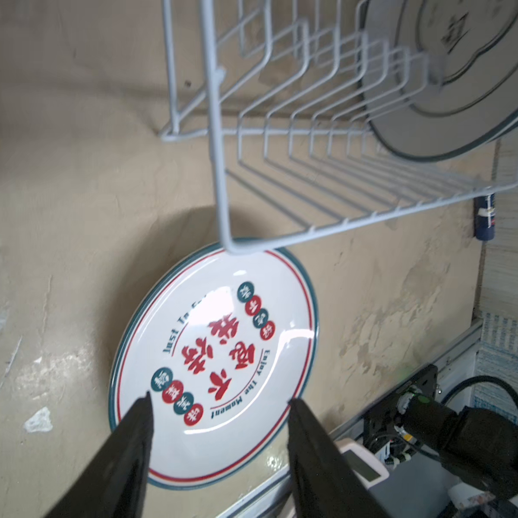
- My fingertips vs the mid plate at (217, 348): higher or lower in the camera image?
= lower
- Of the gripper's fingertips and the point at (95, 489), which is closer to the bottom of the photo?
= the point at (95, 489)
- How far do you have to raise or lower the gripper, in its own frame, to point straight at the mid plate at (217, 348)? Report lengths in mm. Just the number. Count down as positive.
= 95
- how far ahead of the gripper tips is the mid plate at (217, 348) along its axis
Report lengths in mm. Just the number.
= 127
